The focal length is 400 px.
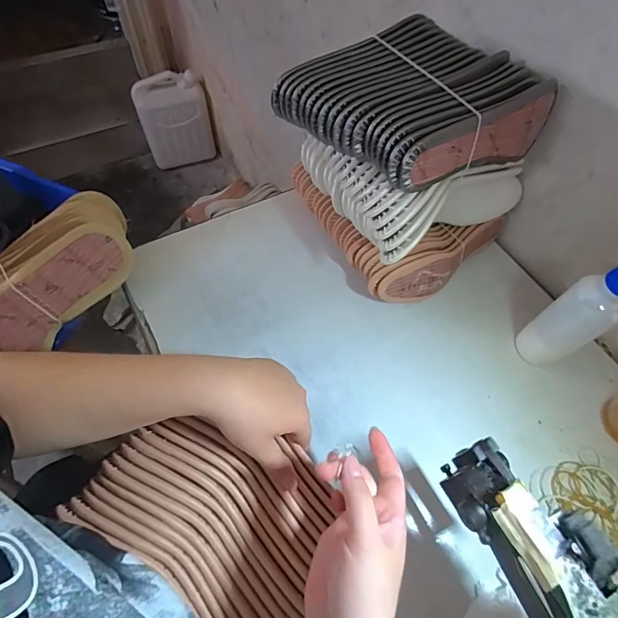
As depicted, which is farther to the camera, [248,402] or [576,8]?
[576,8]

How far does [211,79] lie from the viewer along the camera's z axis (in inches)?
57.54

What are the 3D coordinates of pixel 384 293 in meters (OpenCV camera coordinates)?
(0.099, -0.020, 0.525)

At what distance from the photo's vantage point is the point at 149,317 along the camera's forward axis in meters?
0.54

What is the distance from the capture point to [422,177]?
391 mm

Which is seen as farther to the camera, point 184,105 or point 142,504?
point 184,105

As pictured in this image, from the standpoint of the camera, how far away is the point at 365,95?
0.39 metres

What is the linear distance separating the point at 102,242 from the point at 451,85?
0.42m

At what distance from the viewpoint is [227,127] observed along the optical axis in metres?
1.53

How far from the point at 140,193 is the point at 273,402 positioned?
151.4 centimetres

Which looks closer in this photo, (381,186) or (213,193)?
(381,186)

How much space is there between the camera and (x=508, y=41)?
1.555 feet

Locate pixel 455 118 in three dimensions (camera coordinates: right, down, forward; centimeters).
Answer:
(14.0, -18.2, 38.1)

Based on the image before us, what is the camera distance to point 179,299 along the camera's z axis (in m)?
0.56

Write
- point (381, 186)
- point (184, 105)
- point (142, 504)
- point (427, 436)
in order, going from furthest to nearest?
point (184, 105), point (427, 436), point (381, 186), point (142, 504)

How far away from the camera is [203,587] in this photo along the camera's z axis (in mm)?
352

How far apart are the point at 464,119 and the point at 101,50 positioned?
1869mm

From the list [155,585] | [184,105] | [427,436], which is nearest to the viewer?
[155,585]

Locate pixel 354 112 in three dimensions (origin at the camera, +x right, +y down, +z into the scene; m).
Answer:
(0.044, -0.188, 0.386)

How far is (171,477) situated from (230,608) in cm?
12.1

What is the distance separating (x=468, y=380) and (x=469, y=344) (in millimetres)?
51

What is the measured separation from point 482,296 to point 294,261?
0.904ft

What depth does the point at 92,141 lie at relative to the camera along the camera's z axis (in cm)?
168.3
